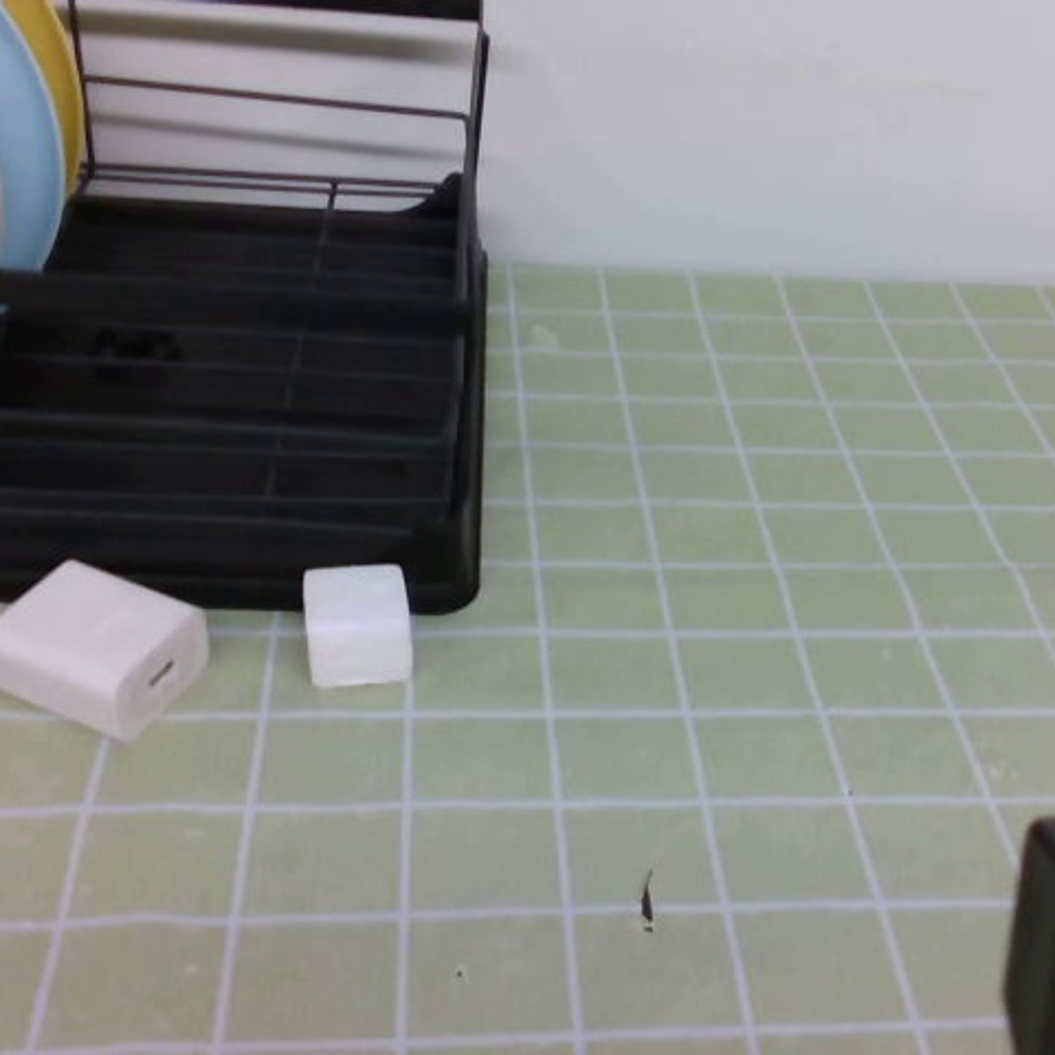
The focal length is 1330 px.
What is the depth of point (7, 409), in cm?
53.8
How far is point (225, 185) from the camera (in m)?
0.698
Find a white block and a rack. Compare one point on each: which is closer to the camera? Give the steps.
White block: pixel (93, 647), depth ≈ 43.0 cm
Rack: pixel (225, 401), depth ≈ 55.6 cm
Compare the depths: 43.0 < 55.6
Answer: white block
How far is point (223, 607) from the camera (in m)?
0.485
